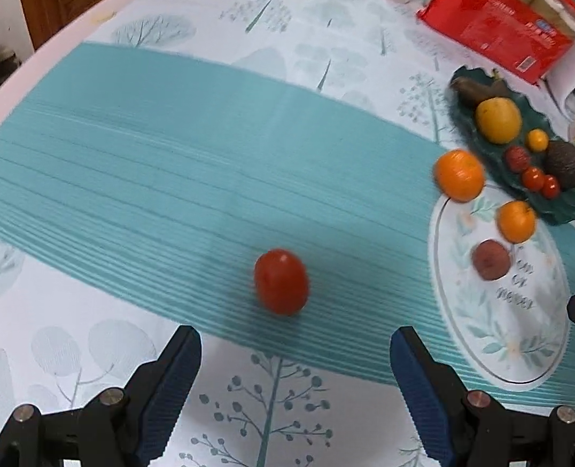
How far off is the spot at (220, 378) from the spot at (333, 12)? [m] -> Roughly 0.455 m.
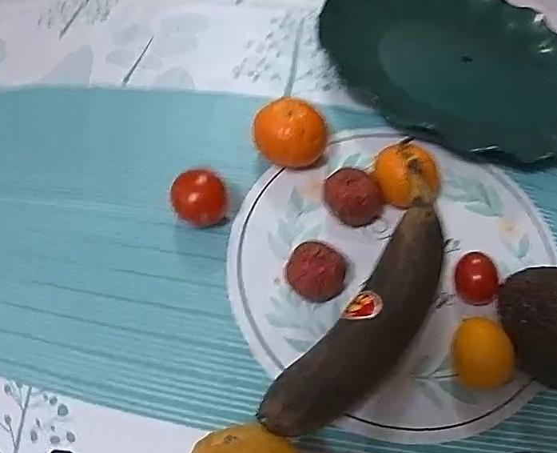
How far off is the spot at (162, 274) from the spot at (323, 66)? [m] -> Roughly 0.204 m.
